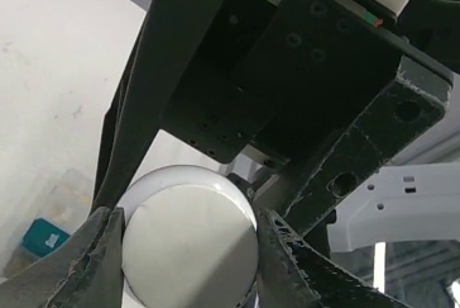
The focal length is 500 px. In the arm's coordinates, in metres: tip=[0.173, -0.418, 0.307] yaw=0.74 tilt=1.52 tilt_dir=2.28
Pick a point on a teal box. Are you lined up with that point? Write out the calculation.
Teal box: pixel (44, 234)
Where the gripper would land, going straight down: (192, 219)
Offset right in the picture ≈ 0.012 m (measured in the arm's xy plane; from this camera angle, the point appears left of the landing spot)
Offset up in the picture ≈ 0.112 m (measured in the arm's xy plane; from this camera angle, the point appears below the landing spot)
Picture right, in the arm's axes = (cos(yaw), sin(yaw)) = (cos(0.74), sin(0.74)) = (0.738, 0.674)
Picture up, in the arm's axes = (-sin(yaw), cos(yaw)) = (-0.674, 0.738)
Move = offset right · picture right + offset up · picture up = 0.012 · (0.738, 0.674) + 0.112 · (-0.674, 0.738) = (-0.067, 0.091) m
Goal = tip + move = (0.173, -0.418) + (-0.067, 0.091) = (0.106, -0.327) m
Length of the move = √((-0.067)² + 0.091²) = 0.113 m
Lined up (within 0.02 m)? 0.113 ≥ 0.02, so no
